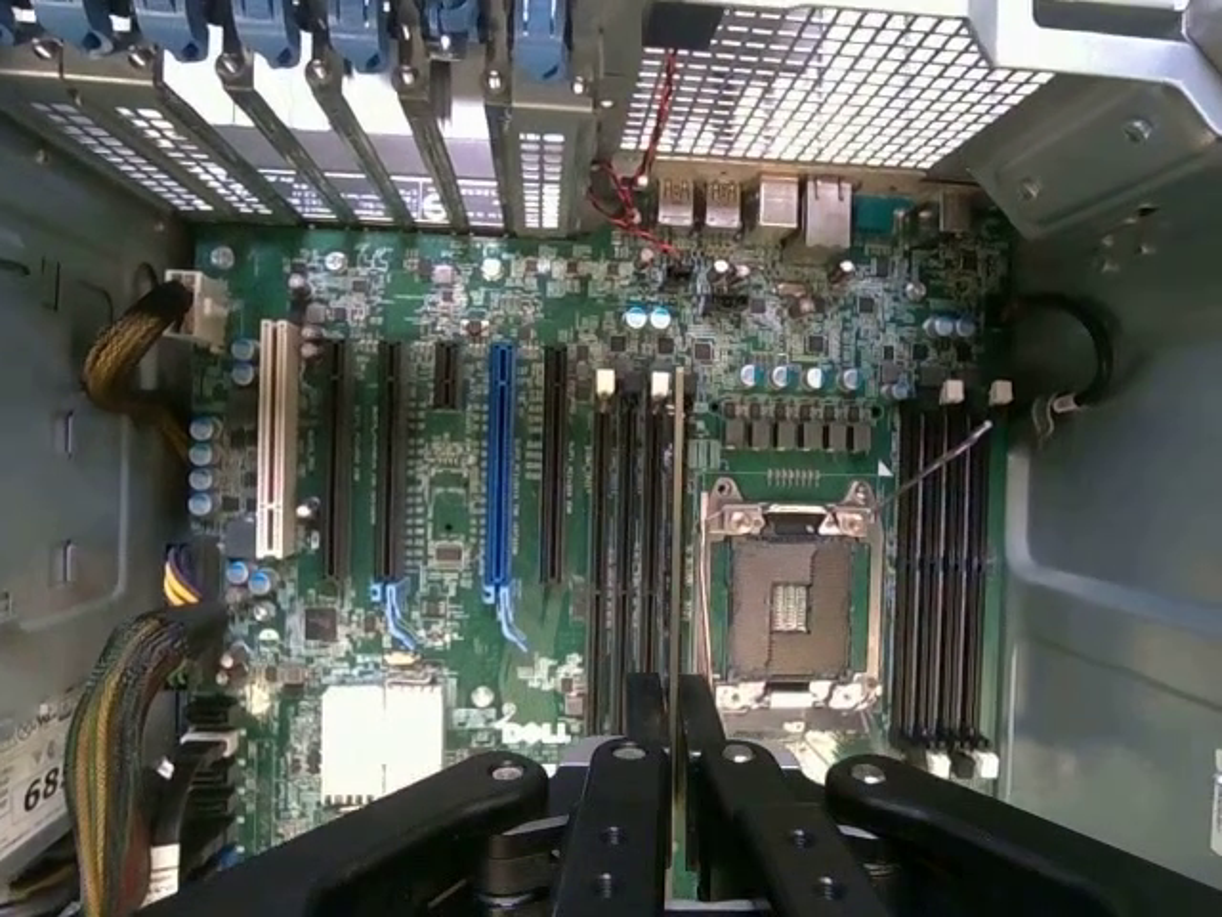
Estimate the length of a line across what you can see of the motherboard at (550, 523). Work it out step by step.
True span ≈ 30.9 cm
Endpoints: (214, 540), (998, 501)
Span in the image = √((998 − 214)² + (540 − 501)²) = 785 px
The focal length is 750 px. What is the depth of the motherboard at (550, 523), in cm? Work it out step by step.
Distance = focal length × true span / span in the image = 750 × 30.9 / 785 = 29.5 cm
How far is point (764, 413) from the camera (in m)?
0.299
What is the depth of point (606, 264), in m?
0.293
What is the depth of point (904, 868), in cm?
9.5
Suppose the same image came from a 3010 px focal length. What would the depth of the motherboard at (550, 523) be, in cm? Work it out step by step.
Distance = focal length × true span / span in the image = 3010 × 30.9 / 785 = 118.5 cm
